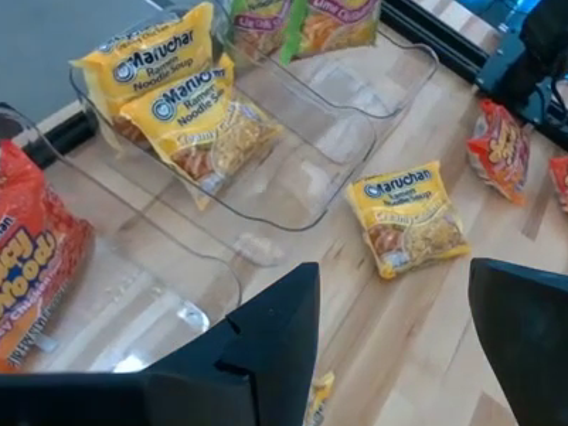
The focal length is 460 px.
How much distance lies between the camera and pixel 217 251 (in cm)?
48.1

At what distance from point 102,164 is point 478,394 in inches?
18.01

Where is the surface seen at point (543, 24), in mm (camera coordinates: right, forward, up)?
(363, 589, 265)

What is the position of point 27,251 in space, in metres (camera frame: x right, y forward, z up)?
(-0.182, 0.358, -0.027)

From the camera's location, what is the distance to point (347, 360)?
1.478ft

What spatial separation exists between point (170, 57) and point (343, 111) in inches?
9.69

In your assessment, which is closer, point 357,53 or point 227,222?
point 227,222

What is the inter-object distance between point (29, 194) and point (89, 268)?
109 mm

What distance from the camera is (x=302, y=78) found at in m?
0.633

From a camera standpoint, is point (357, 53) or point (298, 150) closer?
point (298, 150)

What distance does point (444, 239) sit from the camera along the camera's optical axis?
0.508 metres

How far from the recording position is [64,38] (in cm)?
164.4

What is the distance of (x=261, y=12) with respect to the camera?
56.0cm

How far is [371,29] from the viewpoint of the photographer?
0.537 metres

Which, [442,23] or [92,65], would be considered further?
[442,23]

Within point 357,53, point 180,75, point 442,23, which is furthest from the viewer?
point 442,23

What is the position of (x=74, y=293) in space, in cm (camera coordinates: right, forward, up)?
(-18.1, 43.2, -7.0)

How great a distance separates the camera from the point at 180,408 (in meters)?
0.045

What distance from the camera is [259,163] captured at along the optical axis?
545mm

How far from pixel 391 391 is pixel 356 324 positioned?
0.239 feet

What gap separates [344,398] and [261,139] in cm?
28.5

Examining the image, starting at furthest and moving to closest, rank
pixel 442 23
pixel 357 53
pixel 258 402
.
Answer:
pixel 442 23 > pixel 357 53 > pixel 258 402

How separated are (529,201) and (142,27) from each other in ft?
1.767
